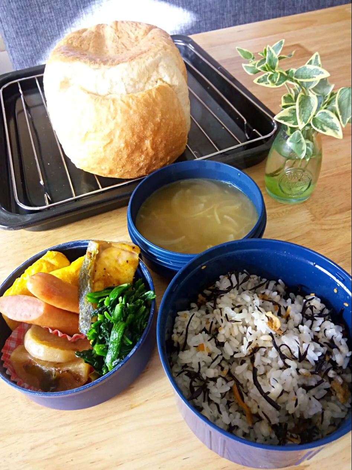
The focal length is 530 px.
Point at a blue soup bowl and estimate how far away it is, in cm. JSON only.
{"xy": [177, 173], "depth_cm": 45.4}
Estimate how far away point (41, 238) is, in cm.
47.2
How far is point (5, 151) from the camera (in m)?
0.53
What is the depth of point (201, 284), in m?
0.38
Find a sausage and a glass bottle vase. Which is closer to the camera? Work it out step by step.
Sausage: pixel (54, 291), depth ≈ 36.8 cm
Glass bottle vase: pixel (292, 169), depth ≈ 46.3 cm
Depths: 36.8 < 46.3
Closer: sausage
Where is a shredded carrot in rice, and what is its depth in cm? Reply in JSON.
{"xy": [242, 404], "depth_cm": 34.2}
